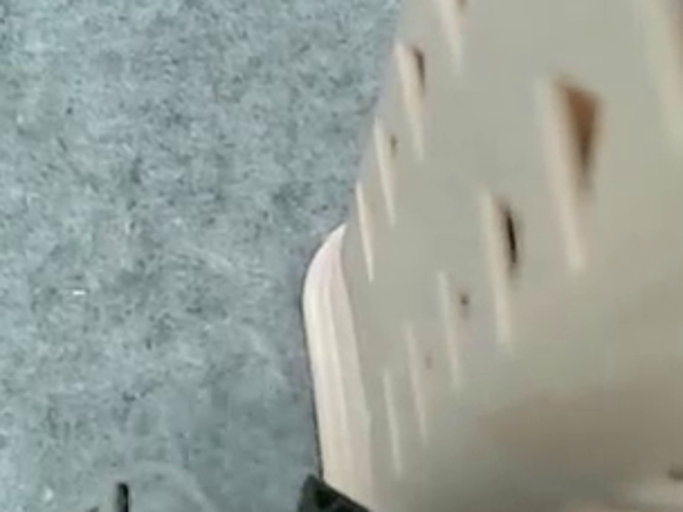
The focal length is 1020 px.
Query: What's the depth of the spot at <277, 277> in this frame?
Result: Around 17.0 centimetres.
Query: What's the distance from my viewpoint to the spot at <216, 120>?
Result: It's roughly 17.8 centimetres from the lens.
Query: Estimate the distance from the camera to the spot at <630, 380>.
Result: About 7.4 centimetres.
